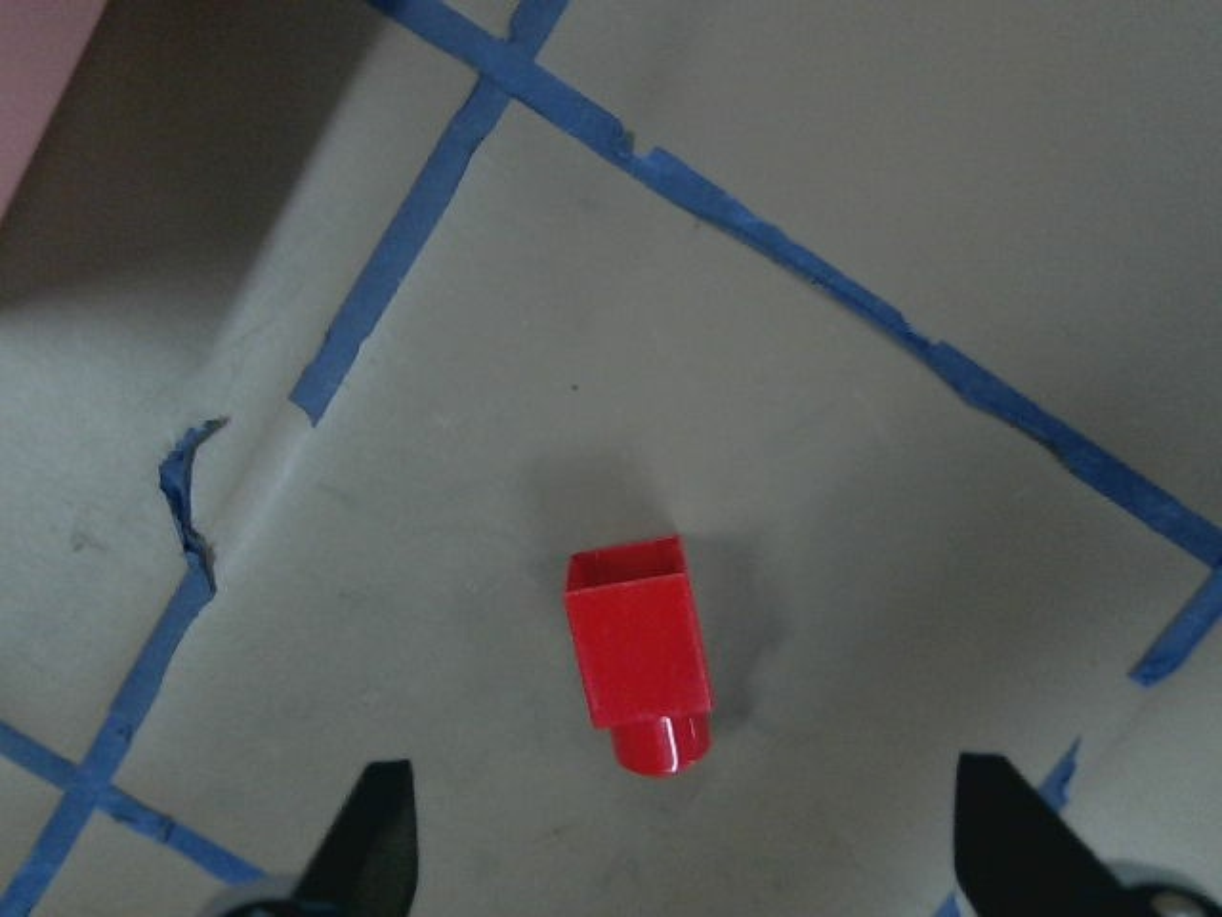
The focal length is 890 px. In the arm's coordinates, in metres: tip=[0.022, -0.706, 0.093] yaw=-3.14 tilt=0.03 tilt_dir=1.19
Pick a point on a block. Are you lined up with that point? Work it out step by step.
Block: pixel (638, 652)
Going straight down, the gripper lands at: (666, 660)
Error right in the image: about -0.007 m
Error up in the image: about 0.002 m
Image right, in the arm's axes = (cos(yaw), sin(yaw)) = (cos(-3.14), sin(-3.14)) = (-1.000, -0.002)
Image up, in the arm's axes = (-sin(yaw), cos(yaw)) = (0.002, -1.000)
Move = error right * image right + error up * image up = -0.007 * (-1.000, -0.002) + 0.002 * (0.002, -1.000) = (0.007, -0.002) m
New position = tip + move = (0.022, -0.706) + (0.007, -0.002) = (0.029, -0.708) m
Length of the move = sqrt(0.007^2 + (-0.002)^2) = 0.007 m
Lined up (within 0.02 m)? 0.007 < 0.02, so yes
